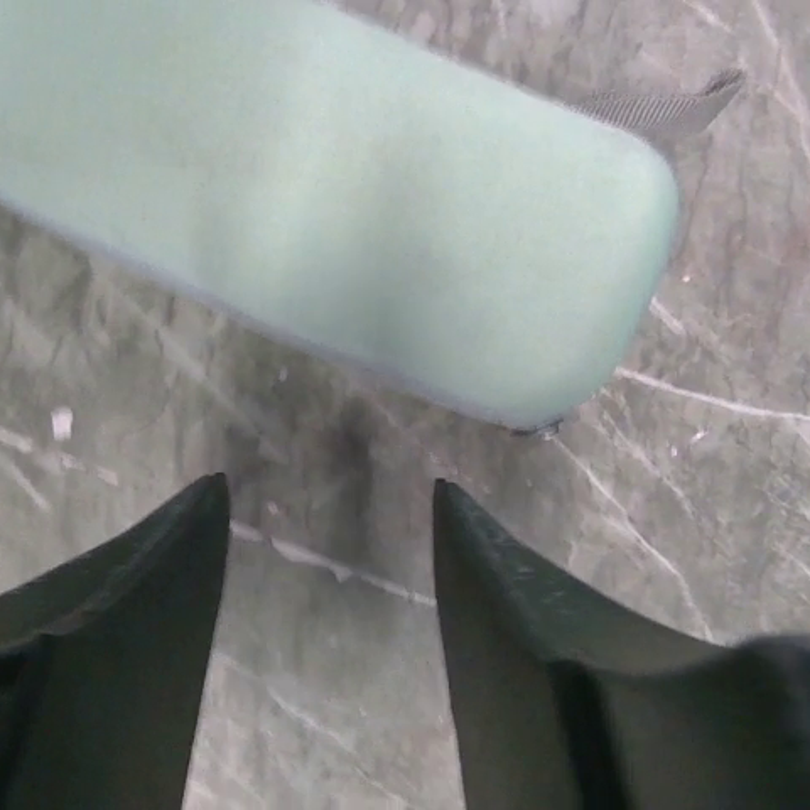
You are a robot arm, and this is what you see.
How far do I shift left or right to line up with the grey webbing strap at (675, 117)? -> 0.098 m to the right
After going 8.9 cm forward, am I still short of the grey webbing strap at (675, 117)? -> Yes
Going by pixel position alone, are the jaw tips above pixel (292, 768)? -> Yes
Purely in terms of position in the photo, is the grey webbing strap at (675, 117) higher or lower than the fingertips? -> Higher
